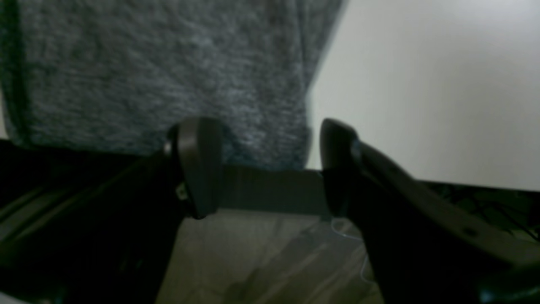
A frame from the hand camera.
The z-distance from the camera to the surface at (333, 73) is 12.7 centimetres.
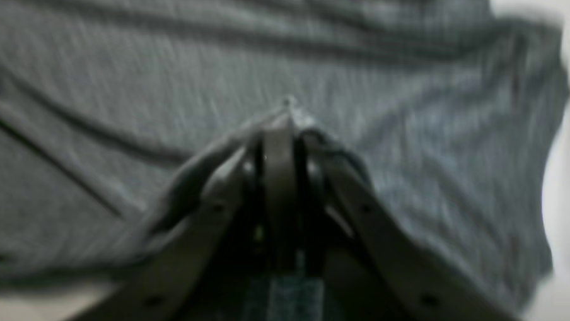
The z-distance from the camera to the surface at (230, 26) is 27.9 centimetres.
